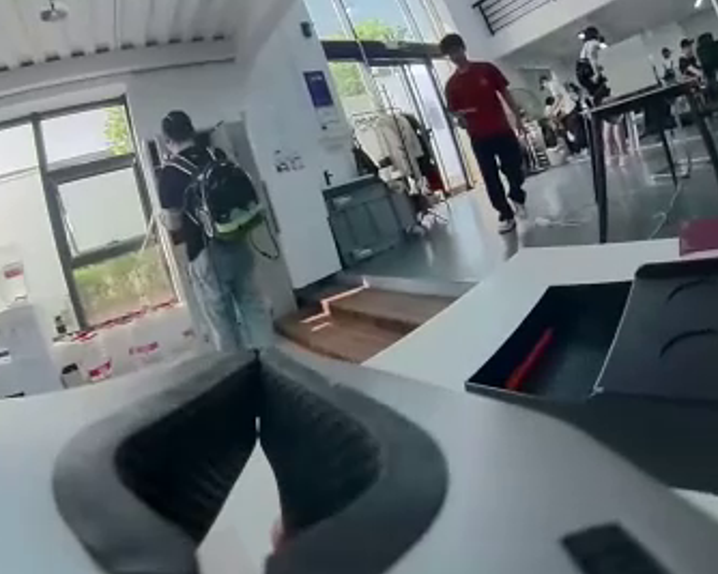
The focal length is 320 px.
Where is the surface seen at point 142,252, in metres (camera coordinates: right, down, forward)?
(-1.943, -0.227, 2.526)

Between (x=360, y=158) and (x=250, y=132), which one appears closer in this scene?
(x=250, y=132)

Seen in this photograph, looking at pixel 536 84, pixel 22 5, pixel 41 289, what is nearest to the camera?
pixel 22 5

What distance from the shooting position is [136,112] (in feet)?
6.790

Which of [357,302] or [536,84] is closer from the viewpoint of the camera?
[357,302]

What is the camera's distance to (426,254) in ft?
8.985

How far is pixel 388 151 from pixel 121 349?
338.2 centimetres

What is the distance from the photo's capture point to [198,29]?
6.754ft

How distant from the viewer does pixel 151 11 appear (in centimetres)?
155.2

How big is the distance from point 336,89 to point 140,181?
242.0 centimetres

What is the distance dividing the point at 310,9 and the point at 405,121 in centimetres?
190.5

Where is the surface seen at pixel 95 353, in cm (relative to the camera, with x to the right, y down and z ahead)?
(-192.6, 64.4, 200.7)

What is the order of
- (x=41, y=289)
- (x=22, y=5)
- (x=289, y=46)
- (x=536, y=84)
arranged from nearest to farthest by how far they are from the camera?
(x=22, y=5)
(x=41, y=289)
(x=289, y=46)
(x=536, y=84)

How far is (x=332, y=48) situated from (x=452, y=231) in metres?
2.606

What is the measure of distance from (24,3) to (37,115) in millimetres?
1225

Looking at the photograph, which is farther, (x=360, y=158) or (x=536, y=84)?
(x=536, y=84)

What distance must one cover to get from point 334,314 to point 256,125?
5.716ft

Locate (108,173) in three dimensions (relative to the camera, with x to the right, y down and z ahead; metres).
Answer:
(-2.249, -0.943, 2.222)

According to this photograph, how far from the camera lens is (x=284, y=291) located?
2.718 meters

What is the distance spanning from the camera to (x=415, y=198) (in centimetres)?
362.0

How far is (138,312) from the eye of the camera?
2482 mm

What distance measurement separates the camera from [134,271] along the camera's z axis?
98.53 inches

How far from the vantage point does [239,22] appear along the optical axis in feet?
7.184
